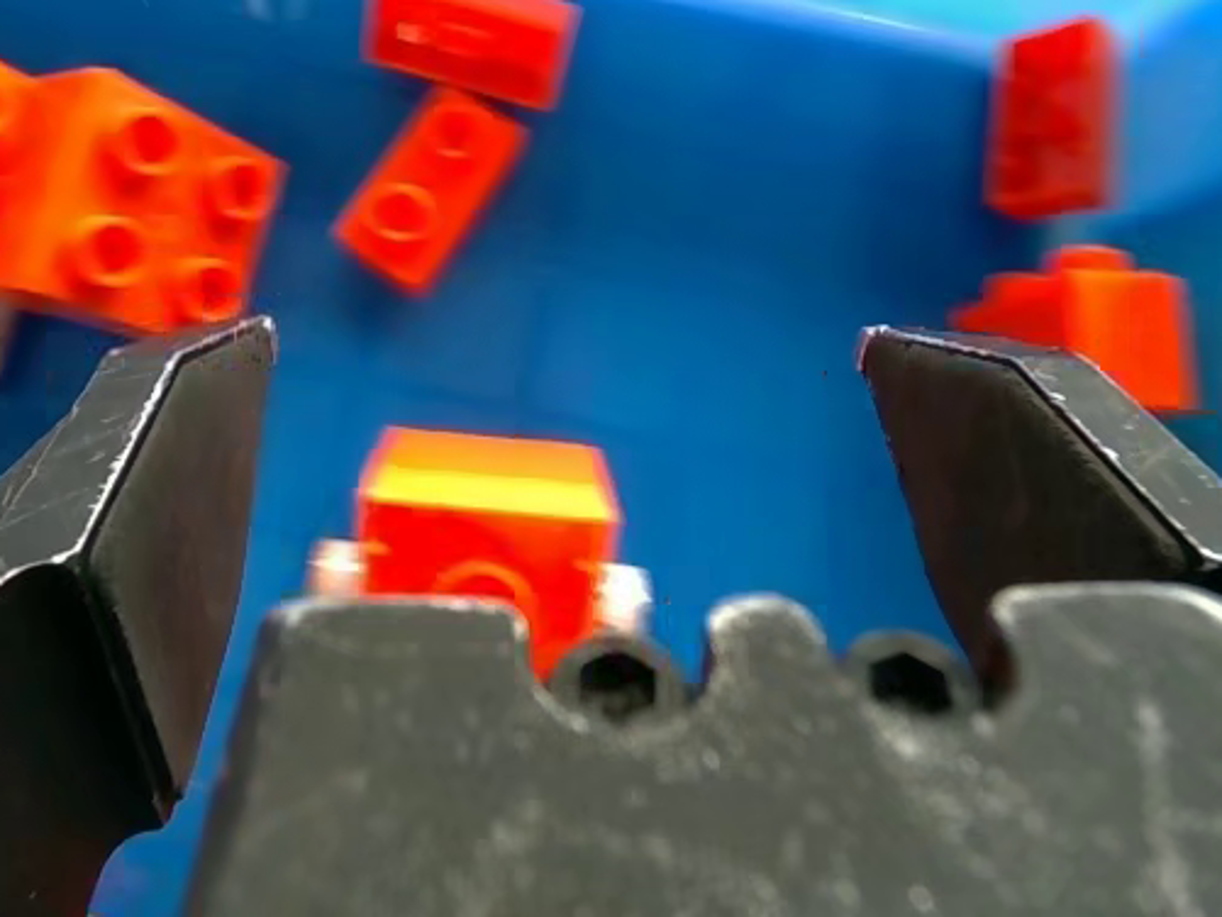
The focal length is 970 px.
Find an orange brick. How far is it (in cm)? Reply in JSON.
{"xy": [506, 520], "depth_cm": 12.1}
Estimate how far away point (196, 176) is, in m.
0.152
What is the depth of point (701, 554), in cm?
16.6
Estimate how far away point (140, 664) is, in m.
0.064
